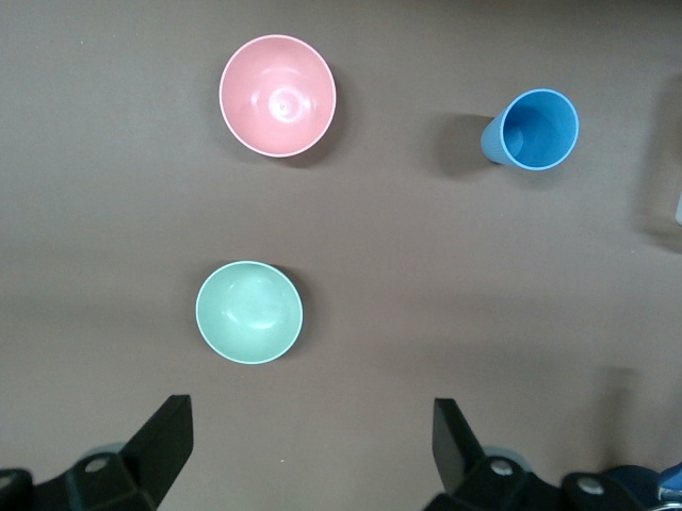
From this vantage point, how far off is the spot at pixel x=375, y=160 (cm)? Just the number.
53.7
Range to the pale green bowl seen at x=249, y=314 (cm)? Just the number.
56.9
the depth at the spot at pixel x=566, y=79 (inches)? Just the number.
20.4
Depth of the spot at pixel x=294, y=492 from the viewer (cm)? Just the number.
61.7
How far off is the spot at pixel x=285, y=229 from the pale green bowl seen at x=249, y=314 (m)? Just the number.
0.128
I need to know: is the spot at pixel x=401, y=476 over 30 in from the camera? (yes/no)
no
